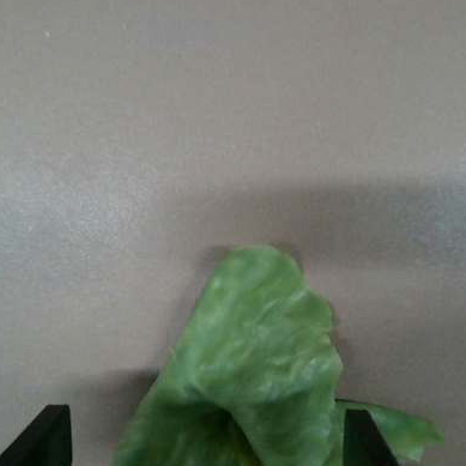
Where do I need to move, side to side and up and down, to be pointing at the lettuce at (259, 346), in inches? Roughly is fine.
1 inch right / 1 inch up.
What depth does the camera see the lettuce at (259, 346) at, in inches? Roughly is fine.
7 inches.
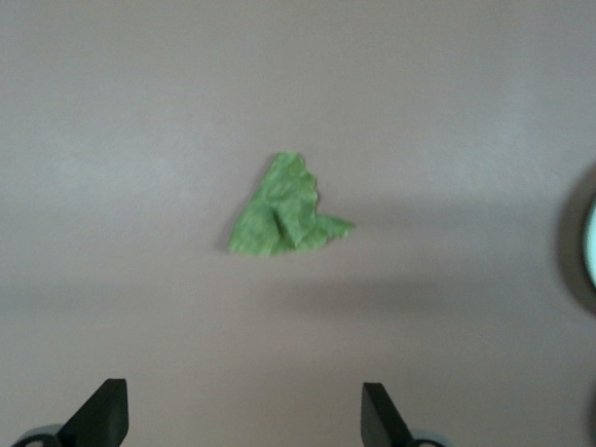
Where do I need to move, side to side and up and down, to be pointing at the lettuce at (286, 214), in inches? Roughly is fine.
1 inch right / 3 inches up.
What depth does the camera see the lettuce at (286, 214) at, in inches? Roughly is fine.
16 inches.
